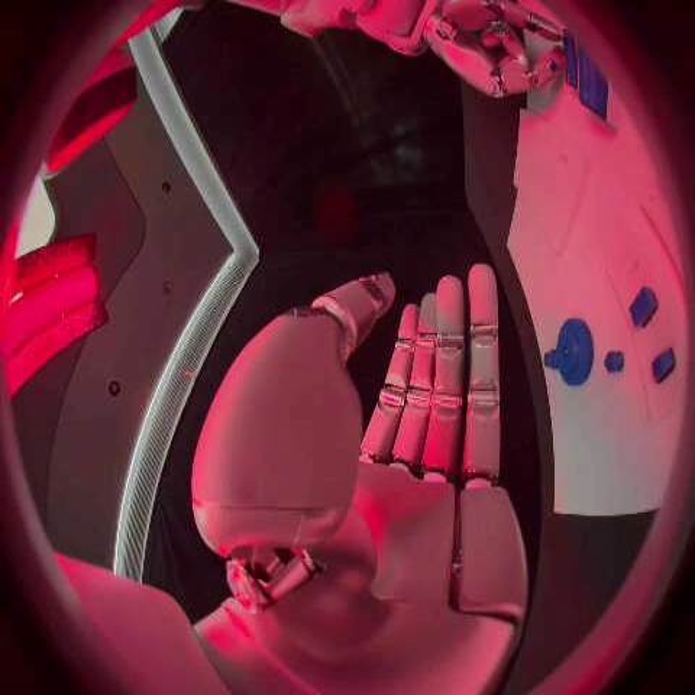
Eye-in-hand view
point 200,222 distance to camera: 46 inches
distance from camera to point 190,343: 43 inches
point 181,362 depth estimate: 41 inches
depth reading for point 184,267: 43 inches
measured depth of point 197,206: 45 inches
